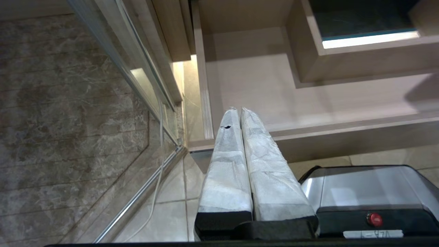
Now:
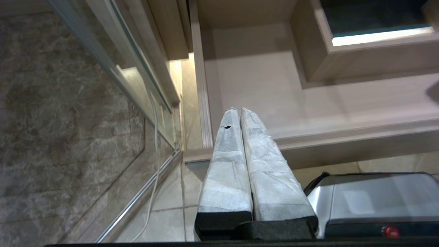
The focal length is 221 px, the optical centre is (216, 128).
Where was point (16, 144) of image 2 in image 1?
[27, 140]
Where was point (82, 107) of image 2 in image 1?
[90, 106]
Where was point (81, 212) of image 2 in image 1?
[90, 203]
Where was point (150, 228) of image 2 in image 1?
[154, 219]
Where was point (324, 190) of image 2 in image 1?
[315, 181]
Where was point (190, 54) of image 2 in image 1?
[192, 56]
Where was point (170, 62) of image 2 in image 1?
[173, 63]
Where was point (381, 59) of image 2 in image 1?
[367, 62]
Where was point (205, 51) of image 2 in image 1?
[206, 54]
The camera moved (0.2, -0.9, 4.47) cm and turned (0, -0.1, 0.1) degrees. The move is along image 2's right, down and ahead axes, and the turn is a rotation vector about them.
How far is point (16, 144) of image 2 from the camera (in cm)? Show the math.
In image 1: (27, 140)
Lens distortion: small
Without the rotation = (27, 140) rotated by (0, 0.1, -0.1) degrees = (28, 140)
Disparity in x = 28 − 16 = 12 px
Pixels from centre = 28 − 216 = -188 px
Depth = (focal length × move right − pixels from centre × move ahead) ÷ disparity = (221 × 0.2 − (-188) × 4.47) ÷ 12 = (44.2 − (-840.36)) ÷ 12 = 884.56 ÷ 12 = 73.7 cm
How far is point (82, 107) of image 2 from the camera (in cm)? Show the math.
In image 1: (90, 106)
Lens distortion: small
Without the rotation = (90, 106) rotated by (0, 0.1, -0.1) degrees = (90, 106)
Disparity in x = 90 − 82 = 8 px, too small to triangulate
Depth ≈ 79.4 cm
